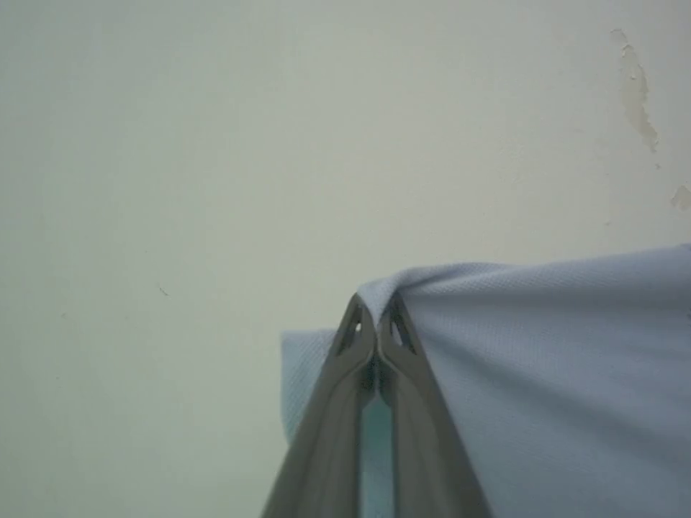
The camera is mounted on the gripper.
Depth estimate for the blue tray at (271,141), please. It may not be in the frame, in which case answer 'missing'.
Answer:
missing
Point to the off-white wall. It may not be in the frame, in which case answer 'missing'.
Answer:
(217,143)
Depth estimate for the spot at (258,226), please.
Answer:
33.5 centimetres.
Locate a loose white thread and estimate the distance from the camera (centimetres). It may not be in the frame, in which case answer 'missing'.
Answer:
missing
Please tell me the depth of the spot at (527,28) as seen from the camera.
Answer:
31.0 centimetres.
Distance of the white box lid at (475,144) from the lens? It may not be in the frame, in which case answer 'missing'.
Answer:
missing
